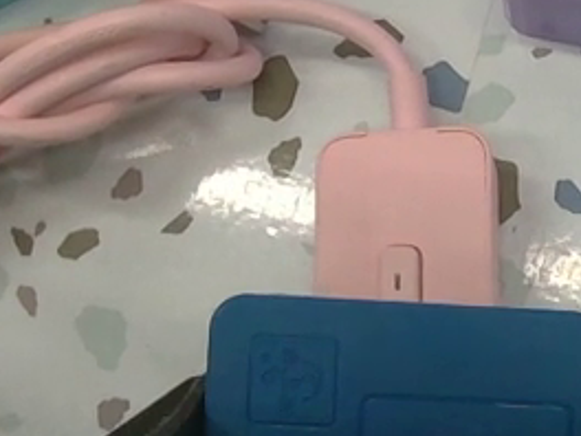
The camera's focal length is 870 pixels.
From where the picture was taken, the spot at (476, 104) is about 235 mm away.
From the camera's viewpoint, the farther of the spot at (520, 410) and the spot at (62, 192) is the spot at (62, 192).
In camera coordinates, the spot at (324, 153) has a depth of 219 mm.
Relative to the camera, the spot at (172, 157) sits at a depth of 262 mm.
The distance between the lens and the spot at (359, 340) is 126 mm.
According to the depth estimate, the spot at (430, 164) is 209 mm from the camera.
